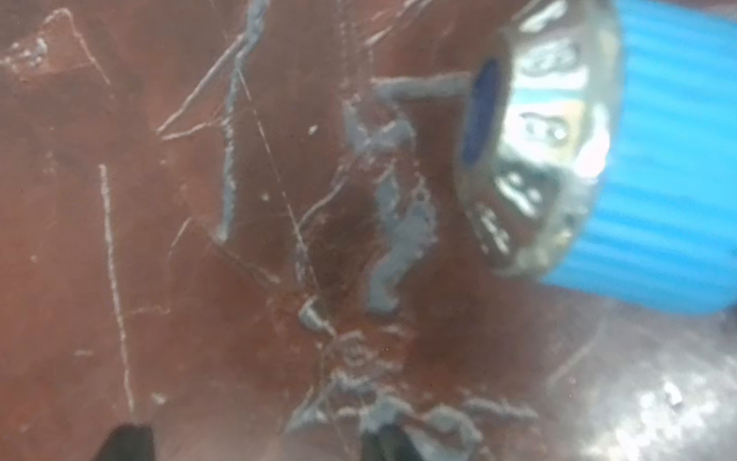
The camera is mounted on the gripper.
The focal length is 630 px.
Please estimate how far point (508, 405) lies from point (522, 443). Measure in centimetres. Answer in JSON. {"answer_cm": 0.6}
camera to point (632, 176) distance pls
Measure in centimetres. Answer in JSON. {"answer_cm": 7.7}
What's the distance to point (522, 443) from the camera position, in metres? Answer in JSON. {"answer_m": 0.123}
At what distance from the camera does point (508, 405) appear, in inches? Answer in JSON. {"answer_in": 4.8}
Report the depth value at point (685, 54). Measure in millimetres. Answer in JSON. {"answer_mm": 78}
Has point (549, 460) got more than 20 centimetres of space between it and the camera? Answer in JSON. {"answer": false}
